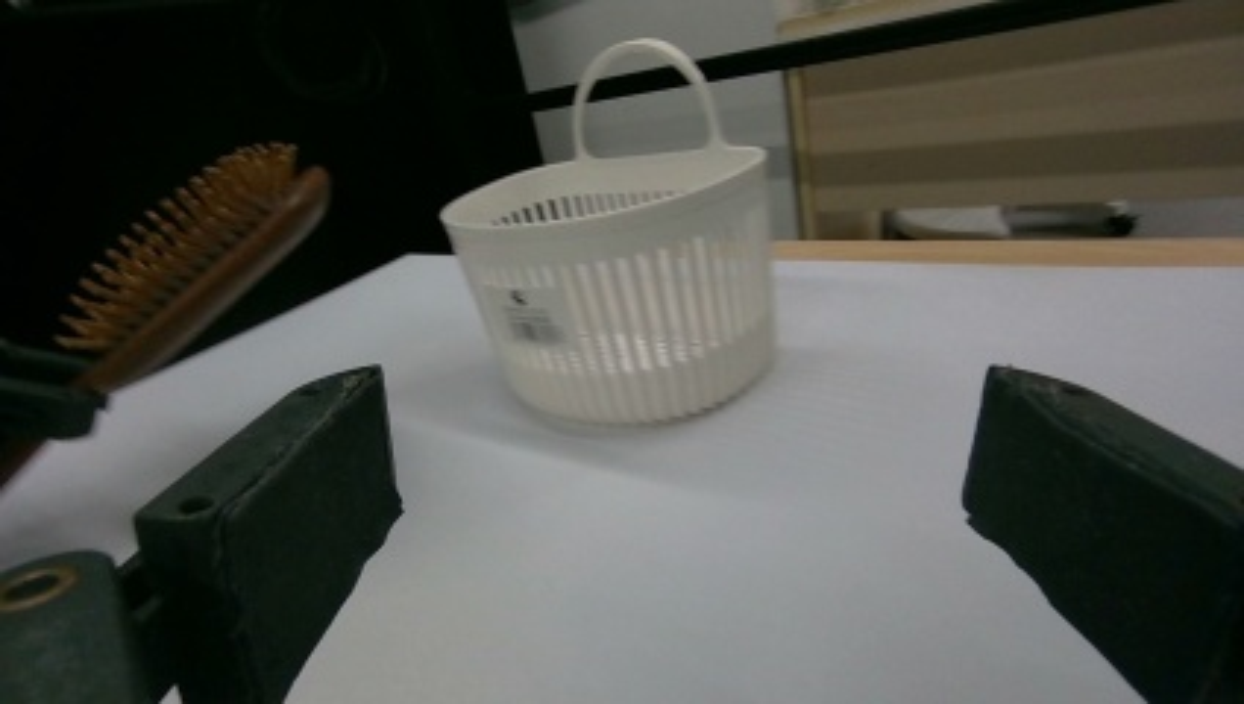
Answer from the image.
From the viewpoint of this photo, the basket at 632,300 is 25.6 cm away.
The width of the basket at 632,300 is 13.8 cm.
